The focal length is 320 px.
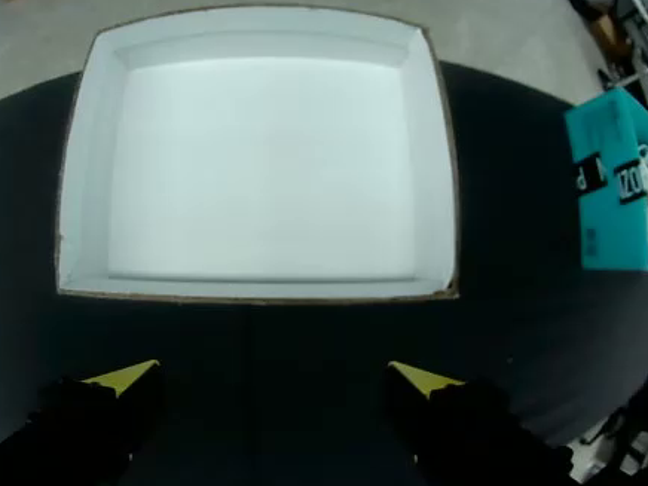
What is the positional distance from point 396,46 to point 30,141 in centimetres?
53.1

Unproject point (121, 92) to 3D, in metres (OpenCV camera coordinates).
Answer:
(-0.257, -0.202, 0.314)

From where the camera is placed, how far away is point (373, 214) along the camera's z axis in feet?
1.191

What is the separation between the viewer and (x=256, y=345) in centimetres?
34.0

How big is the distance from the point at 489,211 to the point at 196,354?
16.51 inches

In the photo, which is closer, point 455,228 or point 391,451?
point 455,228

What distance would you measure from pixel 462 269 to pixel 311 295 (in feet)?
0.719

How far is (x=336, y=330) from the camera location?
354 mm

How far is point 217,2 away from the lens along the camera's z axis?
0.400m

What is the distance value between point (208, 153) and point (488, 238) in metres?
0.374

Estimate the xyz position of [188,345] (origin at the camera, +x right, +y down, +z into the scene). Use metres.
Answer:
(-0.156, 0.121, 0.327)

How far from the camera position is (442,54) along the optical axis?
1.372ft

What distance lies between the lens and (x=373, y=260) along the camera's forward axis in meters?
0.361

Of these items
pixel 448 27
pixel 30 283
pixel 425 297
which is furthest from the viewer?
pixel 448 27

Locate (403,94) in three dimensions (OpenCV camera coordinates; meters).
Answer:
(0.110, -0.193, 0.372)

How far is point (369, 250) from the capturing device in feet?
1.183

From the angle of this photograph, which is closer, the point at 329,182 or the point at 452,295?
the point at 452,295

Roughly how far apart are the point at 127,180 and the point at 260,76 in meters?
0.210

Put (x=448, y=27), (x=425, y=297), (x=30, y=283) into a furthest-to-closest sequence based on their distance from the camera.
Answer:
(x=448, y=27) > (x=30, y=283) > (x=425, y=297)

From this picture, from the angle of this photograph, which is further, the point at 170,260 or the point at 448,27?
the point at 448,27

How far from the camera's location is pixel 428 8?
435 mm

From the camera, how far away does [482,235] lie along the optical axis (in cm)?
38.8

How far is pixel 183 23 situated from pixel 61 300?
37.9 centimetres
